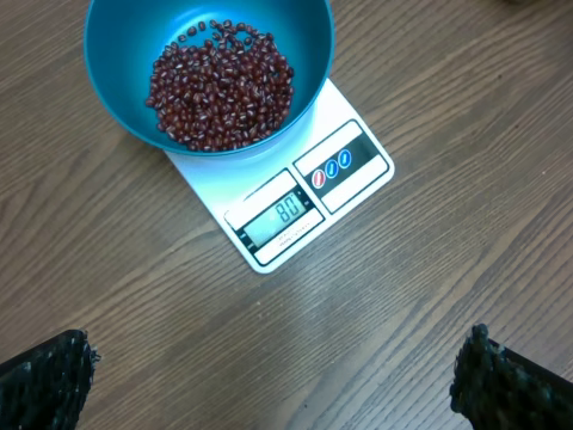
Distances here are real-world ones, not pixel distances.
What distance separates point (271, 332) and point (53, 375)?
0.870ft

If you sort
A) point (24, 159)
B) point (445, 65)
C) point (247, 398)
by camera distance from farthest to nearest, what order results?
point (445, 65) > point (24, 159) > point (247, 398)

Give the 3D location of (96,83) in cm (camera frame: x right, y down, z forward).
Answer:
(-12.6, -8.7, 25.2)

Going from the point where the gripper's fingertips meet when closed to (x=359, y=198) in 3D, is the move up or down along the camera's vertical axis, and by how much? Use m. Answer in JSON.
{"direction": "up", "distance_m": 0.048}

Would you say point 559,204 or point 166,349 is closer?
point 166,349

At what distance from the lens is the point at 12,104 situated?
355 millimetres

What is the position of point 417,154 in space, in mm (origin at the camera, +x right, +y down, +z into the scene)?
(121, -56, 360)

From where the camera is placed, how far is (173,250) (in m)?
0.341

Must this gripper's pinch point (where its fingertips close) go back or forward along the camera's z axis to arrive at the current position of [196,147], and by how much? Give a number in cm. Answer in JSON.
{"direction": "forward", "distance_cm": 20.7}

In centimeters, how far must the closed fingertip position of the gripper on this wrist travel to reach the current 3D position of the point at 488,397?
4.9

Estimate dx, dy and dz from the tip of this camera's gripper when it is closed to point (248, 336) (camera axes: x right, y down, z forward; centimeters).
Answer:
(-3.0, 7.0, 23.8)

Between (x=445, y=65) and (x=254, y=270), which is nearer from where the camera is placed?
(x=254, y=270)

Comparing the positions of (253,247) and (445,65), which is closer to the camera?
(253,247)

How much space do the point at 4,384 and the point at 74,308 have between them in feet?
0.986

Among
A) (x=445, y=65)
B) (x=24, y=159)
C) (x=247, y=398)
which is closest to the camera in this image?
(x=247, y=398)

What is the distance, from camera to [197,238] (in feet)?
1.125

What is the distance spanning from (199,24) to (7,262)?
0.266 metres

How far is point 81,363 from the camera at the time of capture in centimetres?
9.2

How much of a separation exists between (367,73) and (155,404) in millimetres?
351

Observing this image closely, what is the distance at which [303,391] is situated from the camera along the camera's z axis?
0.329 metres

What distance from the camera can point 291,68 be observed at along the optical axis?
31.9cm

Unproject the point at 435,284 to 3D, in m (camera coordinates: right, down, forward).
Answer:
(0.132, 0.062, 0.345)

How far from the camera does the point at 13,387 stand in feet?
0.226

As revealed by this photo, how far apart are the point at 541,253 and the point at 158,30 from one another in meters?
0.386

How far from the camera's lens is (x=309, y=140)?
33.5 cm

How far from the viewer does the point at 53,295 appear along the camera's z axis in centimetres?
33.2

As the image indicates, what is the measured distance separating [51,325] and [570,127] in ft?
1.662
